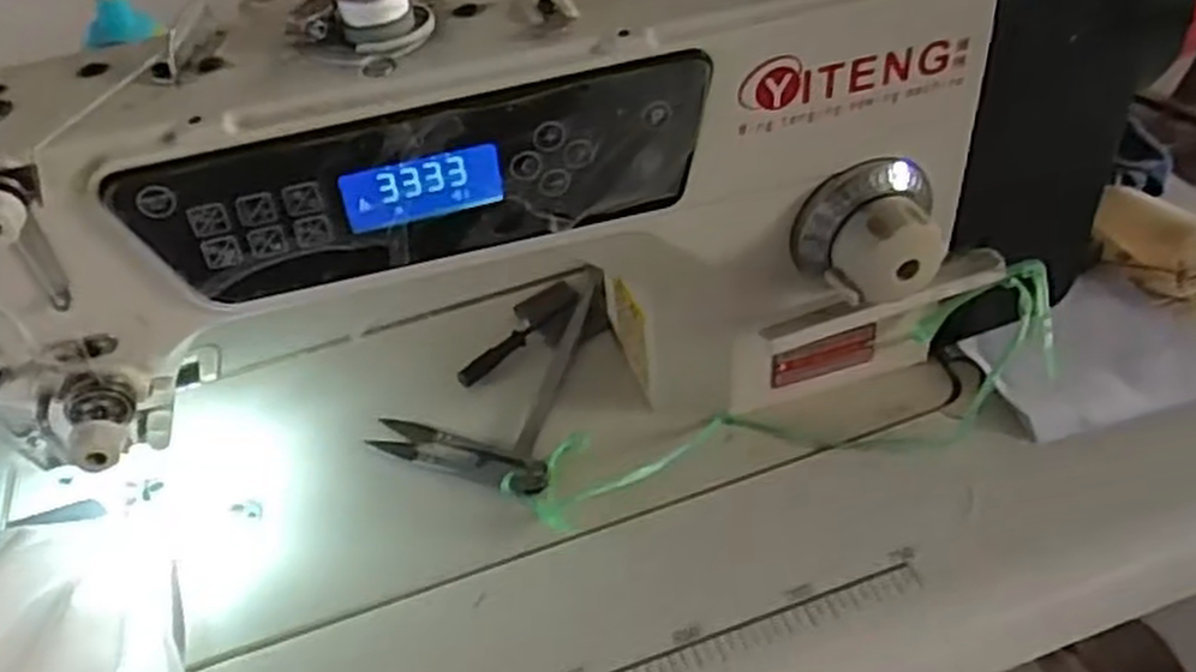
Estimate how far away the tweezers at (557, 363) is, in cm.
52.0
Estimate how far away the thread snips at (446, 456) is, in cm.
47.7
